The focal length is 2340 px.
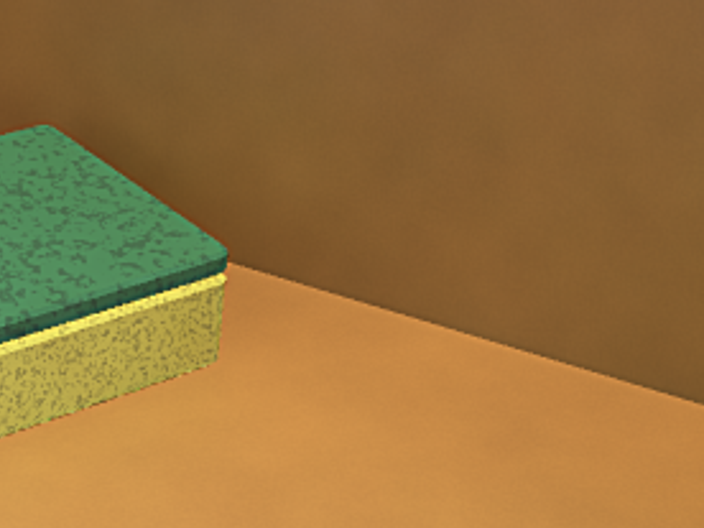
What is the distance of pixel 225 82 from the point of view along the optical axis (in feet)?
1.843

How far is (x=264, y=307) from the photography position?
56.6 centimetres

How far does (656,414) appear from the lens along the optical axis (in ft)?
1.783

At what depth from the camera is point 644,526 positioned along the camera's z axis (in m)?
0.503

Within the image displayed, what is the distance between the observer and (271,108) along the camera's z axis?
560 millimetres

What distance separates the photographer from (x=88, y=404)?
1.693ft

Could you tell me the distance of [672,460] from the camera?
0.527 meters
